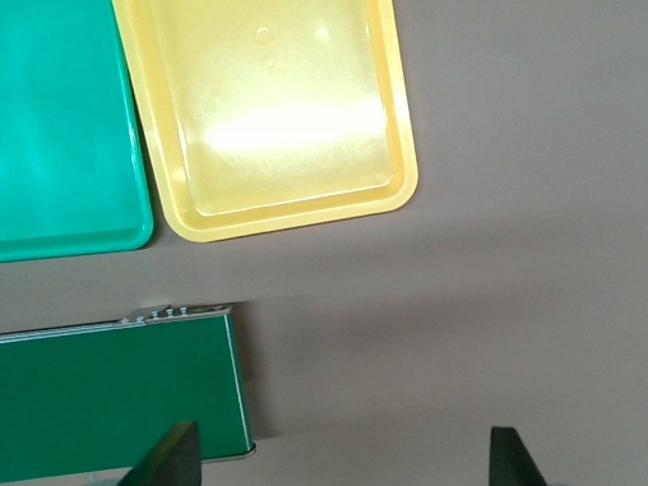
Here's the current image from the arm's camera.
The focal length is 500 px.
* **the yellow tray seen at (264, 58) target offset from the jaw tips:** left 107mm; up 225mm; forward 374mm
